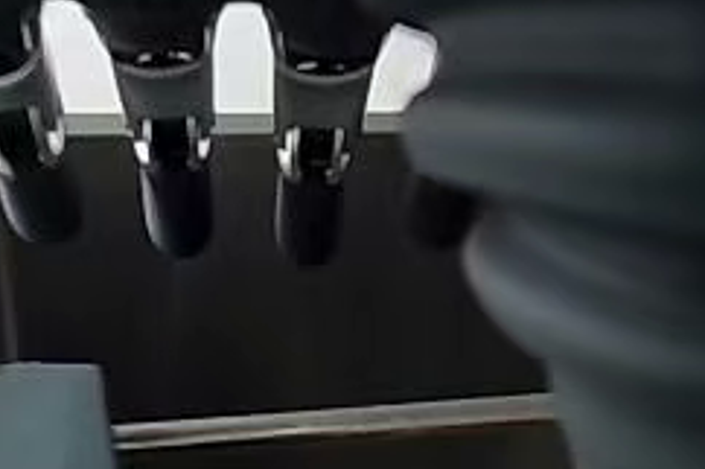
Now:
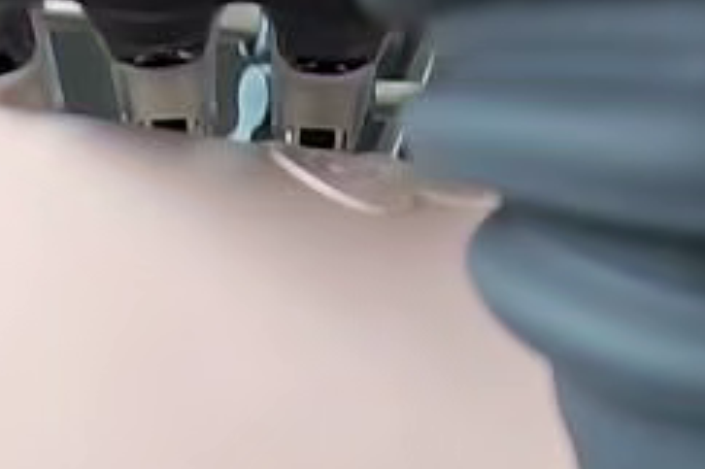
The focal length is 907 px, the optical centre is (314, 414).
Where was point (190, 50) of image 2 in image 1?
on the gripper
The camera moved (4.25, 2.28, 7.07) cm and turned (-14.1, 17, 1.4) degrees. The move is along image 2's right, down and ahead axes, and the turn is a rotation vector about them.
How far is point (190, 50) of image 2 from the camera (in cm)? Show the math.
In image 1: it moves with the camera, so can't triangulate
Estimated depth: about 13.4 cm
